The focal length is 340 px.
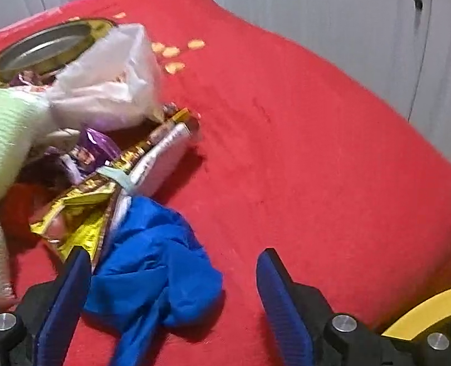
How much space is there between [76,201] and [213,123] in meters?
0.119

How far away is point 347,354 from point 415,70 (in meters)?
0.766

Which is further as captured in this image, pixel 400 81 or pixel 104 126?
pixel 400 81

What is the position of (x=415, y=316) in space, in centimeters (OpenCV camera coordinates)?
(12.8, 8.7, 18.7)

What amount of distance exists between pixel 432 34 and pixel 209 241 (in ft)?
2.197

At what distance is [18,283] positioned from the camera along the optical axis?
159 millimetres

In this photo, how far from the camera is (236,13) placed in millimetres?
1428

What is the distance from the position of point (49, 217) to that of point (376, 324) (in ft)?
0.589

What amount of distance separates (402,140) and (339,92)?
0.066 meters

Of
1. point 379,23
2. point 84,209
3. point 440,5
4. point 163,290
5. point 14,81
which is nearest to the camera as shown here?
point 163,290

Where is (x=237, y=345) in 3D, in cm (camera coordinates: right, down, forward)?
(0.7, 7.2, 14.0)

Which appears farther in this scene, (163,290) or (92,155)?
(92,155)

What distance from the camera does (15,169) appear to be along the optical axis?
167 millimetres

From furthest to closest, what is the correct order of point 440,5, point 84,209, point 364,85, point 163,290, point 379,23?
point 364,85, point 379,23, point 440,5, point 84,209, point 163,290

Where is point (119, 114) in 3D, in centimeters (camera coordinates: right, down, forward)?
(-6.2, -4.1, 19.1)

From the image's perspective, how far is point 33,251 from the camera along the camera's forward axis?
0.175 metres

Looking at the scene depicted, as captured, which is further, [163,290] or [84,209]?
[84,209]

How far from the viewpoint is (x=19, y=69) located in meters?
0.315

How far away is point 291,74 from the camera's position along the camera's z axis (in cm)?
28.0

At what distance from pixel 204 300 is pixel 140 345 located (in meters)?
0.033

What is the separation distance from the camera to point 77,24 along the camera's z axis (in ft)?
1.337

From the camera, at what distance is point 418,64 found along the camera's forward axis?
63.4 centimetres

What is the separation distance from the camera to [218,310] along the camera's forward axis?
0.494 feet
